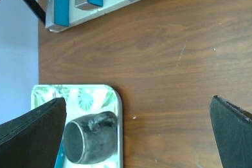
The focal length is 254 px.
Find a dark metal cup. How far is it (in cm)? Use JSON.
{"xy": [89, 137], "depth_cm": 44.9}
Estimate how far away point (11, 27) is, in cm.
80.6
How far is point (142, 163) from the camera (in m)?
0.47
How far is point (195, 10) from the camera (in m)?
0.39
